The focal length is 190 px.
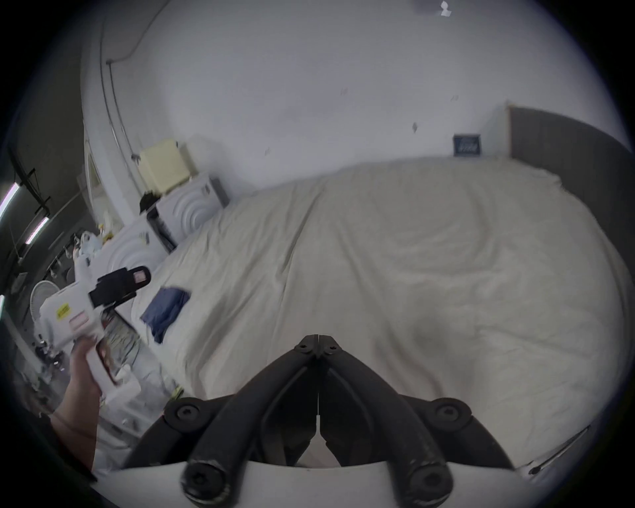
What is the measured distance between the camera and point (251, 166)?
1323mm

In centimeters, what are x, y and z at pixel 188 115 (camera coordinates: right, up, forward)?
(-116.0, 124.7, 112.0)

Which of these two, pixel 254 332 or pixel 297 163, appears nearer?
pixel 254 332

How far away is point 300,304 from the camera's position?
35.2cm

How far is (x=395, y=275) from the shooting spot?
12.94 inches

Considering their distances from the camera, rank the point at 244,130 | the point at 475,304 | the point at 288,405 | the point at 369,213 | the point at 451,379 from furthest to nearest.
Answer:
the point at 244,130 > the point at 369,213 > the point at 475,304 > the point at 451,379 > the point at 288,405

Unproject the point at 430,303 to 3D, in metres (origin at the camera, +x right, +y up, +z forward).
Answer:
(0.182, -0.079, 0.261)

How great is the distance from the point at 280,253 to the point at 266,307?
0.559 ft

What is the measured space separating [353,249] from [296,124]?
3.381 ft

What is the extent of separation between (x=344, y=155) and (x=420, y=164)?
49.0 cm

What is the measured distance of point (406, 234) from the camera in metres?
0.40

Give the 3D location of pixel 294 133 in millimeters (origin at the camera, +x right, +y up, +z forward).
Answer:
(-148, 786, 1054)

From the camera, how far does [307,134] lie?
3.406 feet

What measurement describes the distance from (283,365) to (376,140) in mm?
1168

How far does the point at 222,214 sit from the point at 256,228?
24.21 inches

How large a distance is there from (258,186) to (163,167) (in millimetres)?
907

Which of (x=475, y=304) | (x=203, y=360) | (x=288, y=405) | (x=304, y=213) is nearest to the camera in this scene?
(x=288, y=405)

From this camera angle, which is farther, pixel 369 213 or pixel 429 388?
pixel 369 213

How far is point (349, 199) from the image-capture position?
634 millimetres

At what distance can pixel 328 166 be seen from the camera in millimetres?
1141

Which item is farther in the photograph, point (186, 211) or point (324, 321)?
point (186, 211)

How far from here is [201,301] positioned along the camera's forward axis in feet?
1.51

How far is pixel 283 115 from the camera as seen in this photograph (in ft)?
3.25
